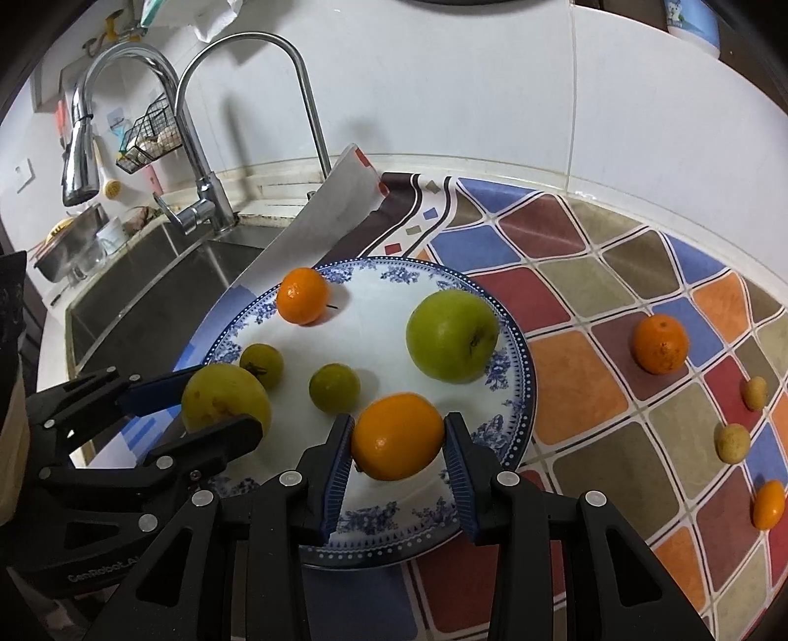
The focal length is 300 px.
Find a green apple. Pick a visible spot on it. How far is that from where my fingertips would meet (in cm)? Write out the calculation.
Where the fingertips would meet: at (400, 422), depth ≈ 12.9 cm
Green apple: at (452, 335), depth ≈ 14.4 cm
Ahead = object depth - fingertip depth = 14.4 - 12.9 = 1.5 cm
Right of the fingertips ≈ 2.5 cm
Down from the fingertips ≈ -3.8 cm
Straight-line distance = sqrt(ahead^2 + right^2 + down^2) = sqrt(1.5^2 + 2.5^2 + (-3.8)^2) = 4.8 cm
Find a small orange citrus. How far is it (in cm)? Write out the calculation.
Pixel: (302, 295)
Opposite edges: (294, 324), (312, 269)
Size in the image = sqrt((312 - 294)^2 + (324 - 269)^2) = 58 px
True size ≈ 4.0 cm
Depth = focal length * true size / size in the image = 300 * 4.0 / 58 = 20.7 cm
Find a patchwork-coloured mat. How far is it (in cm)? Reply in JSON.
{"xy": [581, 275], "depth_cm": 22.3}
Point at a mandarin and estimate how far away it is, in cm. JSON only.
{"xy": [659, 343], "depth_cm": 13.7}
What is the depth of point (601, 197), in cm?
22.4
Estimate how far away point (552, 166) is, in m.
0.24
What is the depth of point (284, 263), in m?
0.26
